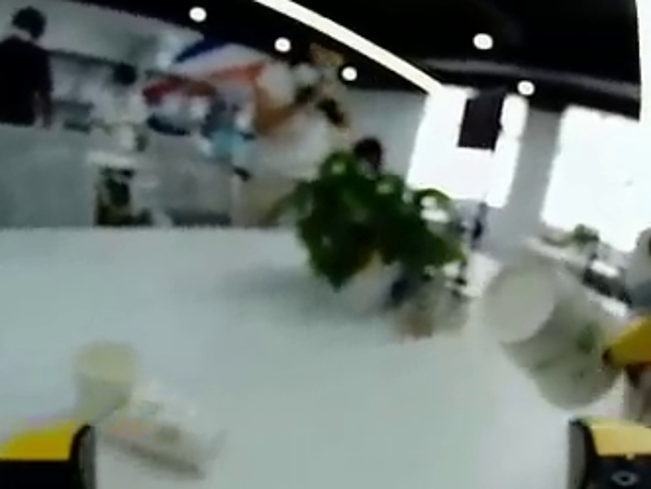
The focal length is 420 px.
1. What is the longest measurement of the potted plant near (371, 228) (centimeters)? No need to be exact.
Approximately 34 centimetres.
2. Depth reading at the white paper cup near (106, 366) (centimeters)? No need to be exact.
Approximately 33 centimetres.
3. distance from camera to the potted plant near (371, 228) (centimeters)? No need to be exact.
Approximately 74 centimetres.
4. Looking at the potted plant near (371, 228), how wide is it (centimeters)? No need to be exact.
Approximately 23 centimetres.
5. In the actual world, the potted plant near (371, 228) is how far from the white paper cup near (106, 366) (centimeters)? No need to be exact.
Approximately 52 centimetres.
